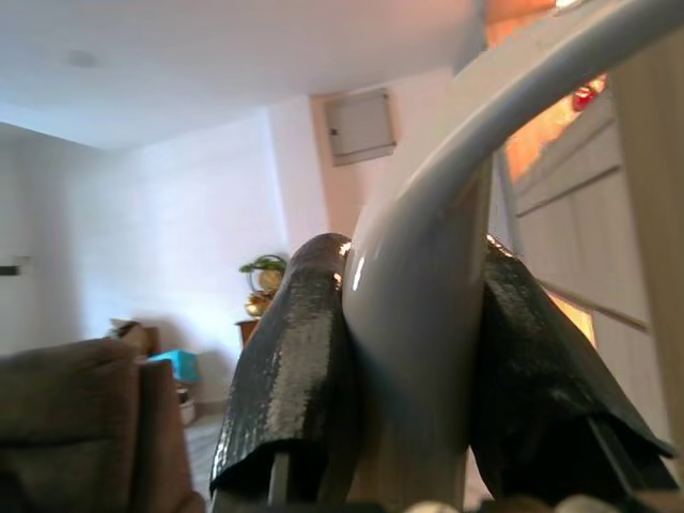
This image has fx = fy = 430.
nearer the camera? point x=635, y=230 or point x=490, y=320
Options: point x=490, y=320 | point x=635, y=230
point x=490, y=320
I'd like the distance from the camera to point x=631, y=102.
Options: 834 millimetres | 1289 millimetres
834 millimetres
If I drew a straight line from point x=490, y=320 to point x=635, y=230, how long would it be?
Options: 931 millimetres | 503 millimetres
931 millimetres
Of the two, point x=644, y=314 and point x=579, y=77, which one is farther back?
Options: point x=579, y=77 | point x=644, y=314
point x=644, y=314
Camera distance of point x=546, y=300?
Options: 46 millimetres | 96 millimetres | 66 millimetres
66 millimetres
